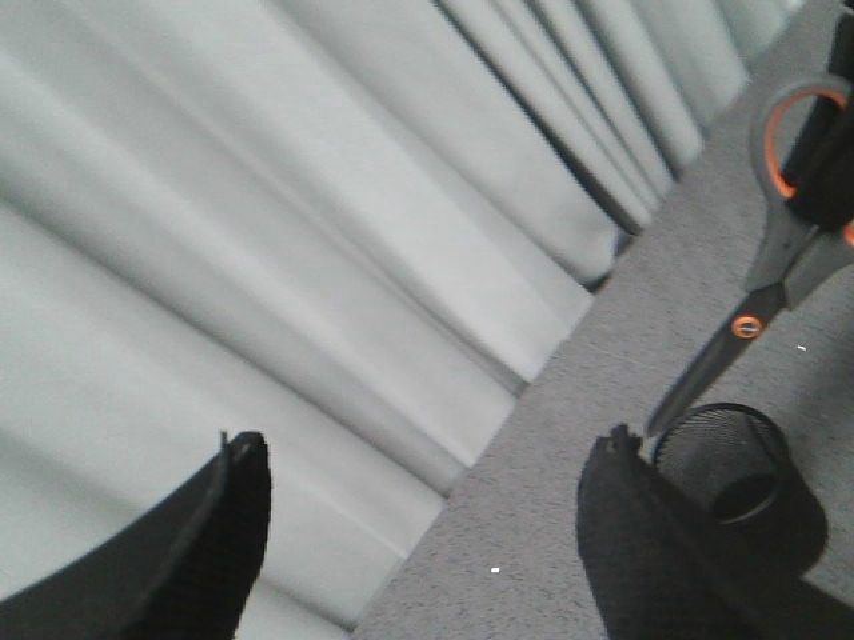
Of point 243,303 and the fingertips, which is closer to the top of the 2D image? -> Point 243,303 is closer to the top edge than the fingertips.
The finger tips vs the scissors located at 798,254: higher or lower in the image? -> The finger tips are lower in the image.
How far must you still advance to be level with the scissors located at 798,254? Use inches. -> About 6.6 inches, forward only.
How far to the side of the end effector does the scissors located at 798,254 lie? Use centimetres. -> About 15.9 centimetres to the right, I think.
